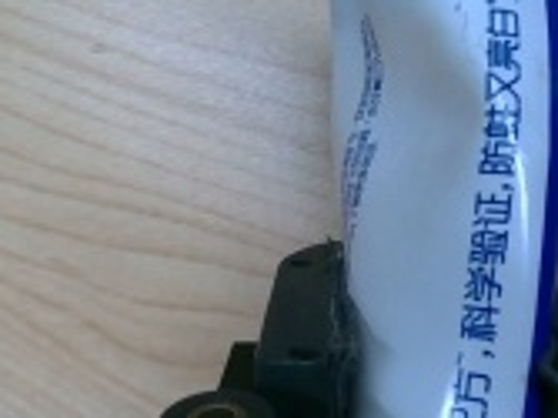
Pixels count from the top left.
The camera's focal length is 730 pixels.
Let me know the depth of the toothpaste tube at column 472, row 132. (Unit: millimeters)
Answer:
71 millimeters
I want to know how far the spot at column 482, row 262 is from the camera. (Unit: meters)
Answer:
0.071 meters
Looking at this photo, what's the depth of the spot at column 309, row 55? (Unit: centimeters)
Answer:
14.6 centimeters
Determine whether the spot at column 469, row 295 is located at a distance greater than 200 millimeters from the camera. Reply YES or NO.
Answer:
NO
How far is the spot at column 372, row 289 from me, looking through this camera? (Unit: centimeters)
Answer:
7.8 centimeters
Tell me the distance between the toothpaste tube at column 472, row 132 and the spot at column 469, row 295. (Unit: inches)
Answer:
0.6 inches
